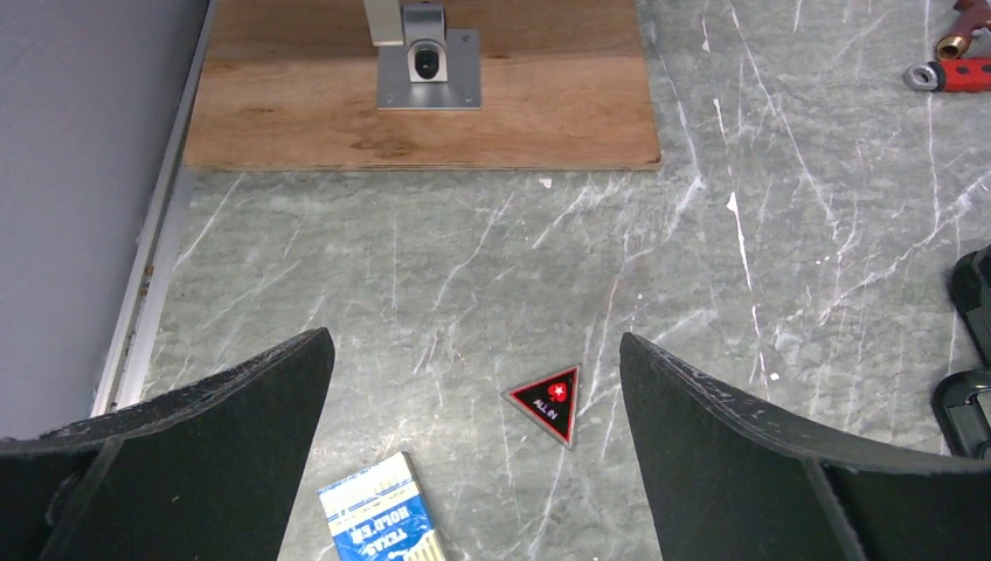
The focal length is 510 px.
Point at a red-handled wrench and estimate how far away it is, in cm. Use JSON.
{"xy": [961, 75], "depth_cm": 52.6}
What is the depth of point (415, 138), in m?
0.472
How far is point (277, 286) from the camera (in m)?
0.427
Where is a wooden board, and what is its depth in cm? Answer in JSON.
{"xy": [286, 116], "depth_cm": 47.2}
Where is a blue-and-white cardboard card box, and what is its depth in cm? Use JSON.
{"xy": [373, 503], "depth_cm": 35.4}
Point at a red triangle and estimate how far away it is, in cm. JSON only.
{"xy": [545, 397], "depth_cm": 39.8}
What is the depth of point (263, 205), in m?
0.454
